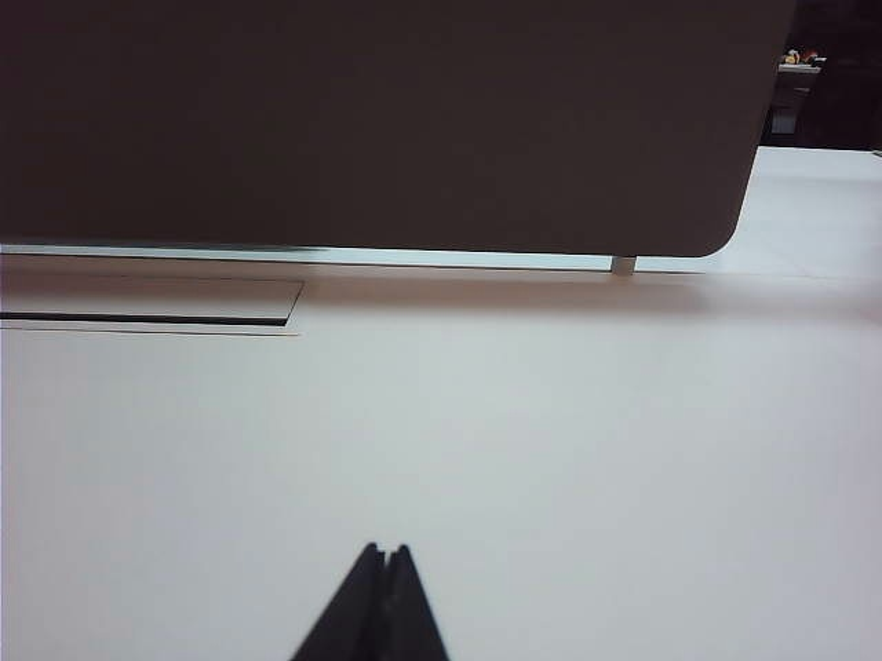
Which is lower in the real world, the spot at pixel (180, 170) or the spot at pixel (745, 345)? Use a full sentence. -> Of the spot at pixel (180, 170) and the spot at pixel (745, 345), the spot at pixel (745, 345) is lower.
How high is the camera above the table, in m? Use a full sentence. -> The camera is 0.231 meters above the table.
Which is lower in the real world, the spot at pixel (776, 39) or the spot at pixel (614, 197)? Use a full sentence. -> Of the spot at pixel (776, 39) and the spot at pixel (614, 197), the spot at pixel (614, 197) is lower.
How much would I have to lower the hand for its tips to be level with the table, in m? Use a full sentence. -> The tool tip's height over the table is 0.154 meters.
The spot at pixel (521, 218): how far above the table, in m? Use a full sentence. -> The spot at pixel (521, 218) is 0.059 meters above the table.
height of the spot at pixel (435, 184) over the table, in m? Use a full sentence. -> The spot at pixel (435, 184) is 0.089 meters above the table.
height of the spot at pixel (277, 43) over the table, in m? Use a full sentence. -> Measured up from the table, the spot at pixel (277, 43) is at 0.201 meters.
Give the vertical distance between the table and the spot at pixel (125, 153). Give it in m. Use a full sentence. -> The spot at pixel (125, 153) is 0.106 meters above the table.
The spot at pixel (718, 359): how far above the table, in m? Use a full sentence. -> Measured up from the table, the spot at pixel (718, 359) is at 0.000 meters.
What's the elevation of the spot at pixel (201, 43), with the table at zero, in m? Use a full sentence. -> Measured up from the table, the spot at pixel (201, 43) is at 0.198 meters.
